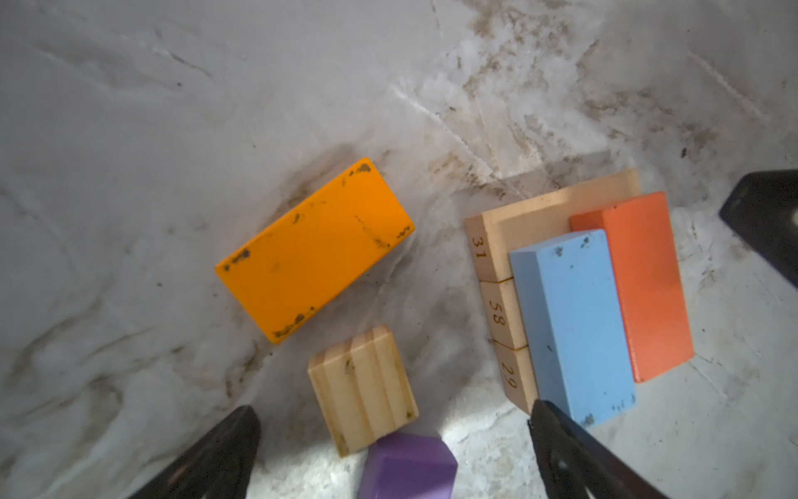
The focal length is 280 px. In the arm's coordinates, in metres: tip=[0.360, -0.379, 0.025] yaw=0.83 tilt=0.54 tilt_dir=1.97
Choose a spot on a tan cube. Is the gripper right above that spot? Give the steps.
Tan cube: at (363, 389)
Where the gripper would land: (392, 423)
Gap right in the image ≈ -0.011 m
Gap up in the image ≈ 0.012 m
Image right, in the arm's axes = (cos(yaw), sin(yaw)) = (cos(0.83), sin(0.83)) = (0.675, 0.738)
Image up, in the arm's axes = (-sin(yaw), cos(yaw)) = (-0.738, 0.675)
Move = gap right × image right + gap up × image up = -0.011 × (0.675, 0.738) + 0.012 × (-0.738, 0.675) = (-0.016, 0.000) m
Goal = tip + move = (0.360, -0.379) + (-0.016, 0.000) = (0.344, -0.379) m
Length of the move = √((-0.016)² + 0.000²) = 0.016 m
Lined up (within 0.02 m)? 0.016 < 0.02, so yes
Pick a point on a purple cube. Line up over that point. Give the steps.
Purple cube: at (410, 467)
Where the gripper would land: (392, 423)
Gap right in the image ≈ 0.006 m
Gap up in the image ≈ -0.014 m
Image right, in the arm's axes = (cos(yaw), sin(yaw)) = (cos(0.83), sin(0.83)) = (0.675, 0.738)
Image up, in the arm's axes = (-sin(yaw), cos(yaw)) = (-0.738, 0.675)
Move = gap right × image right + gap up × image up = 0.006 × (0.675, 0.738) + (-0.014) × (-0.738, 0.675) = (0.014, -0.005) m
Goal = tip + move = (0.360, -0.379) + (0.014, -0.005) = (0.374, -0.384) m
Length of the move = √(0.014² + (-0.005)²) = 0.015 m
Already lined up (within 0.02 m)? 0.015 < 0.02, so yes
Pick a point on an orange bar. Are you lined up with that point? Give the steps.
Orange bar: at (315, 250)
Where the gripper would land: (392, 423)
Gap right in the image ≈ -0.025 m
Gap up in the image ≈ 0.054 m
Image right, in the arm's axes = (cos(yaw), sin(yaw)) = (cos(0.83), sin(0.83)) = (0.675, 0.738)
Image up, in the arm's axes = (-sin(yaw), cos(yaw)) = (-0.738, 0.675)
Move = gap right × image right + gap up × image up = -0.025 × (0.675, 0.738) + 0.054 × (-0.738, 0.675) = (-0.057, 0.018) m
Goal = tip + move = (0.360, -0.379) + (-0.057, 0.018) = (0.303, -0.361) m
Length of the move = √((-0.057)² + 0.018²) = 0.060 m
Lined up (within 0.02 m)? 0.060 ≥ 0.02, so no
